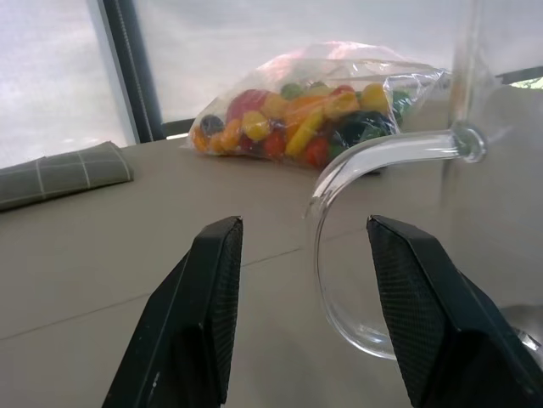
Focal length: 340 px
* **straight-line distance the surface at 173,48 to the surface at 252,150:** 44 centimeters
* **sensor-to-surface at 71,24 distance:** 60 centimeters
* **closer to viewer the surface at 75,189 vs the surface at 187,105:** The surface at 75,189
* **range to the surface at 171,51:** 68 centimeters
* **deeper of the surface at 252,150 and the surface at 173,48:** The surface at 173,48
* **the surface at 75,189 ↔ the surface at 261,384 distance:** 31 centimeters
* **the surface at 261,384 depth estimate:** 12 centimeters
